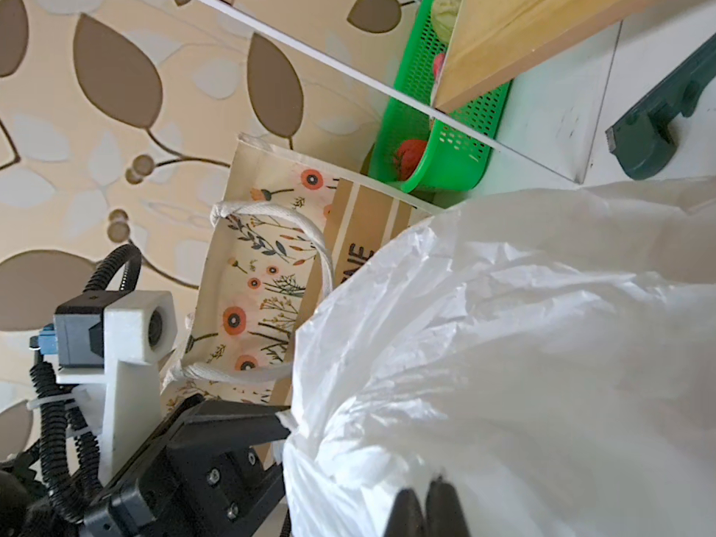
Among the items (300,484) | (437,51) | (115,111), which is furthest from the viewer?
(437,51)

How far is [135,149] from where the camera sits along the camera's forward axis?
0.73 meters

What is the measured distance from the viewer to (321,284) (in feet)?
1.95

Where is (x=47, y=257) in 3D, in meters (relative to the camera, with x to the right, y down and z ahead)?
(-0.396, -0.018, 0.709)

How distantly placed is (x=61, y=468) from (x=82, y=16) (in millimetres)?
639

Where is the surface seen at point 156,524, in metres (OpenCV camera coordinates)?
(-0.093, 0.113, 0.262)

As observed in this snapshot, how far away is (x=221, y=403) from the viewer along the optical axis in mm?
305

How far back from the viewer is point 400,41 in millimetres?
831

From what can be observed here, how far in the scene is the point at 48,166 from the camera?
27.78 inches

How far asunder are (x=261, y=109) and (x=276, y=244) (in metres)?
0.27

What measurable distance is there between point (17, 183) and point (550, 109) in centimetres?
67.4

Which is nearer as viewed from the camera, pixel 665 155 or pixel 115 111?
pixel 665 155

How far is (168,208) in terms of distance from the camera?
744mm

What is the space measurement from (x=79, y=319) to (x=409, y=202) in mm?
415

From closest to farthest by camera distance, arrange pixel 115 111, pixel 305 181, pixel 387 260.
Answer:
pixel 387 260 → pixel 305 181 → pixel 115 111

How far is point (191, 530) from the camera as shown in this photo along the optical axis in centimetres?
28.0

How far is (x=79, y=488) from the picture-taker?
281mm

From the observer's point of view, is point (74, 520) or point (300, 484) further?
point (74, 520)

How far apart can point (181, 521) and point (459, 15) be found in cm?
37.6

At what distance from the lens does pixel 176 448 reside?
0.899 feet

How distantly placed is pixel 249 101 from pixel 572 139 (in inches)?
19.60

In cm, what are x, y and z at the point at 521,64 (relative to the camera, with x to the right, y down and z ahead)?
(9.8, -11.3, 27.4)
